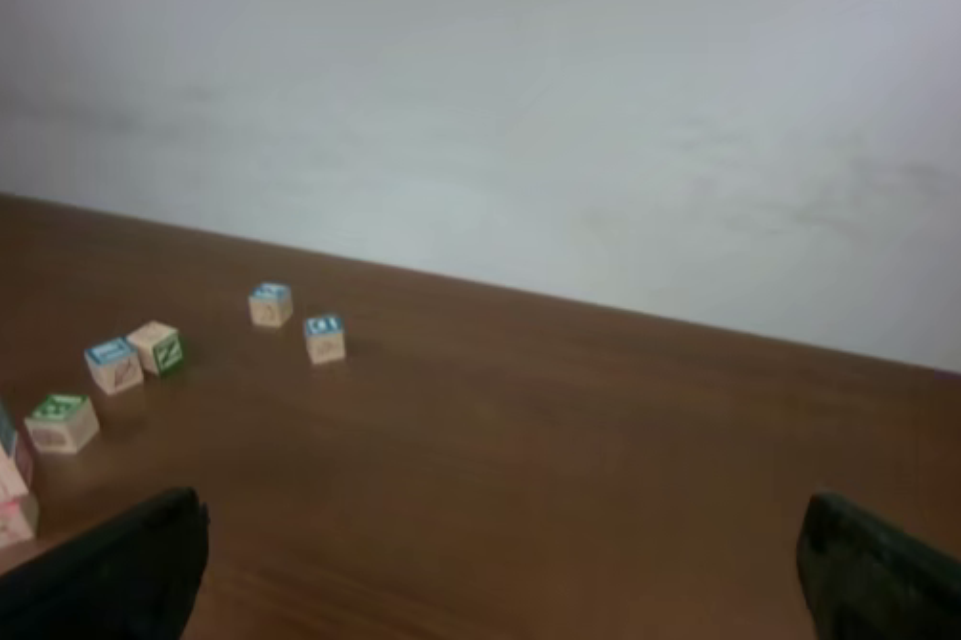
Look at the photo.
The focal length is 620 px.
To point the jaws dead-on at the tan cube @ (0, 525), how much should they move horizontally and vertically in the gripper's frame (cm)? 30.6 cm to the left / 21.4 cm down.
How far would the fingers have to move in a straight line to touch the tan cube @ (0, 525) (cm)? 42.8 cm.
